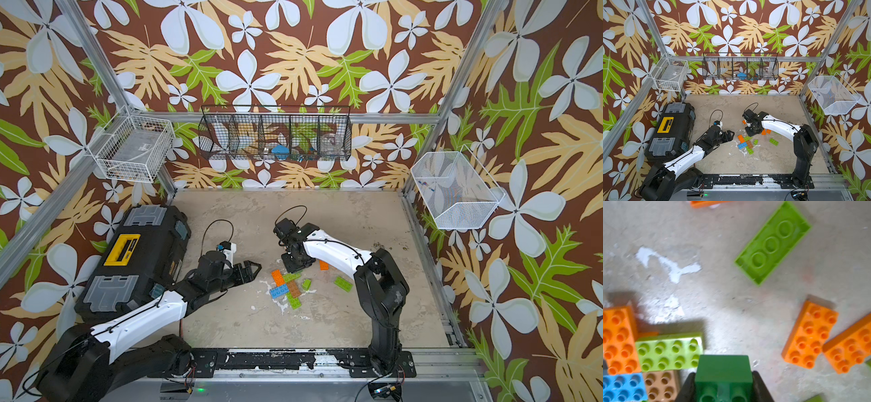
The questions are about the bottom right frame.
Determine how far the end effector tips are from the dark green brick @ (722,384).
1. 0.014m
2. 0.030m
1. 0.014m

